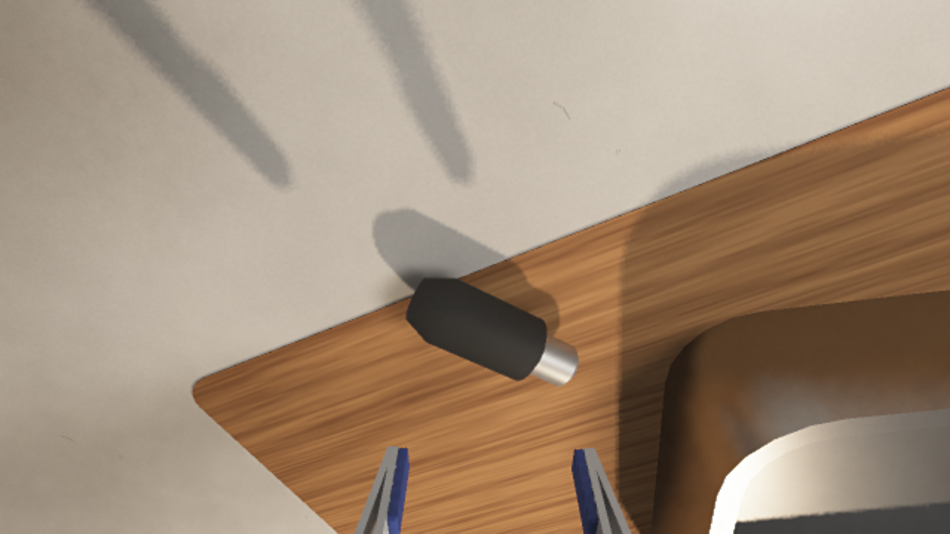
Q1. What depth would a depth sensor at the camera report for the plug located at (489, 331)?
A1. 0.120 meters

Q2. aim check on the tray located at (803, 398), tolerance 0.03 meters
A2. no

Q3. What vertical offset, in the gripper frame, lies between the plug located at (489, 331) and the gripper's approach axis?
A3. up 0.016 meters

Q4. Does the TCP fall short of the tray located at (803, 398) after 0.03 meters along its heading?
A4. no

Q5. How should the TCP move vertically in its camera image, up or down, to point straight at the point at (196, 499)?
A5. down

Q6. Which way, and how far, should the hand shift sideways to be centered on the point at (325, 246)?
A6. left 0.042 meters

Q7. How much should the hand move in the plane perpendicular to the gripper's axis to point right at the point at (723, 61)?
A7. right 0.049 meters, up 0.075 meters

